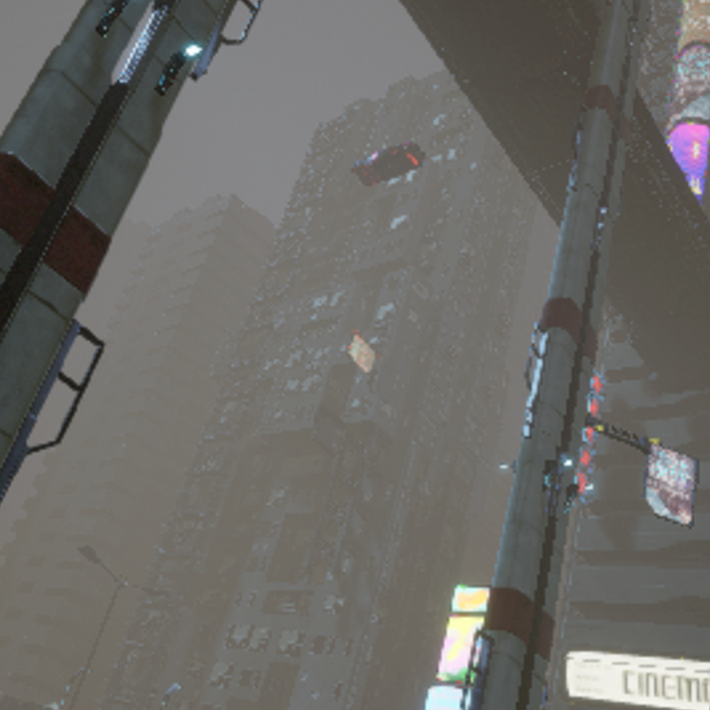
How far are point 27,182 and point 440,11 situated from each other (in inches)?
1016

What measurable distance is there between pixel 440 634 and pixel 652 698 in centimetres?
2431

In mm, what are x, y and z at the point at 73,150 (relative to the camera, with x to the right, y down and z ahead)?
(-4368, -3119, 12771)

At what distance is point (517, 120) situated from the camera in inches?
1489

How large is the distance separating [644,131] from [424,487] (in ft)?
113

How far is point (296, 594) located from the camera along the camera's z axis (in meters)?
63.5

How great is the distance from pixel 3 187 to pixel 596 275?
20194mm

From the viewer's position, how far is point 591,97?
101ft

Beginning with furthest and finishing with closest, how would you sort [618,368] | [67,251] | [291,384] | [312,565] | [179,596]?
[291,384], [179,596], [312,565], [618,368], [67,251]

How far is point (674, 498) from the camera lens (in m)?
48.1

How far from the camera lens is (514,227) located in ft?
275

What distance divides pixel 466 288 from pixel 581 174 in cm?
4688

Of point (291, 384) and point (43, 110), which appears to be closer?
point (43, 110)

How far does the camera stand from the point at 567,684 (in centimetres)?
4434

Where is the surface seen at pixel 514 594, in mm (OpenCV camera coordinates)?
(3733, 5881, 21155)

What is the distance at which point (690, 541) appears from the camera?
45851 millimetres

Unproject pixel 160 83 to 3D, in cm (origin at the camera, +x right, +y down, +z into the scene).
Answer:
(-336, -456, 1441)

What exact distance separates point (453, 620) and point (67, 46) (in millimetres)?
16583

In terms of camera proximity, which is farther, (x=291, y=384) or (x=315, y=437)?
(x=291, y=384)

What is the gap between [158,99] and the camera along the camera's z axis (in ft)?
47.3

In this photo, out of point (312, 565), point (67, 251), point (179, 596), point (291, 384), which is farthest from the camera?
point (291, 384)

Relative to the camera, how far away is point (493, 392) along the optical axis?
75.4 metres
